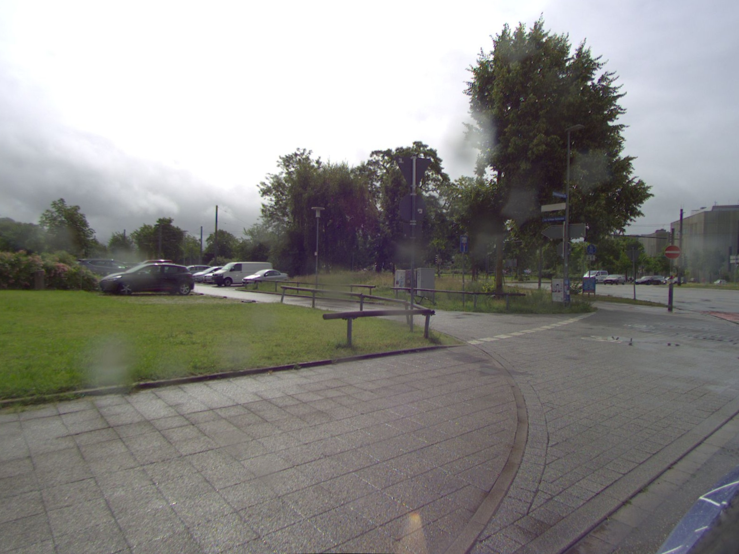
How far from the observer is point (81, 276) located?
2034 centimetres

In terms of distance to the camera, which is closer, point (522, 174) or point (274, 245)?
point (522, 174)

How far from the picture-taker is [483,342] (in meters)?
9.14

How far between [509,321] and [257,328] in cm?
757

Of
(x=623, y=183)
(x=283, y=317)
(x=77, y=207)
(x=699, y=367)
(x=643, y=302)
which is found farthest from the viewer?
(x=77, y=207)

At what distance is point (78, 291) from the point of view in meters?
18.8

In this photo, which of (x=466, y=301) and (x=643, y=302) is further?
(x=643, y=302)

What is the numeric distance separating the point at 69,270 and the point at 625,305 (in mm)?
25313

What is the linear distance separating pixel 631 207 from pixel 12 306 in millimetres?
30732

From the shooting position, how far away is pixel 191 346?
677 cm

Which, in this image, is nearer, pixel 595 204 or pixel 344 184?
pixel 595 204

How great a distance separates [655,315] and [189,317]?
15.8m

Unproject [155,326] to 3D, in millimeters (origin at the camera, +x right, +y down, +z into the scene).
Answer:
(-4228, 934, 8852)

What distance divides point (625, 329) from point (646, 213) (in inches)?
778

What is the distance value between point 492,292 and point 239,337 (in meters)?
12.1

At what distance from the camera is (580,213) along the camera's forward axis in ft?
90.2

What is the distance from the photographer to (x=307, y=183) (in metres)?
40.1

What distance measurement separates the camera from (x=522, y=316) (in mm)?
14722

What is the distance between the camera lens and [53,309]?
11.7 m

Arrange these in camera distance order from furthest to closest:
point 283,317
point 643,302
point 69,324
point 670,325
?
point 643,302, point 670,325, point 283,317, point 69,324

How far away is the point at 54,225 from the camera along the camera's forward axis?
1288 inches

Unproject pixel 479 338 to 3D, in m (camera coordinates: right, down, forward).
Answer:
(2.24, 1.22, 9.57)

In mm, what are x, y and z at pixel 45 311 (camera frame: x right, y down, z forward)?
(-7967, 822, 10866)
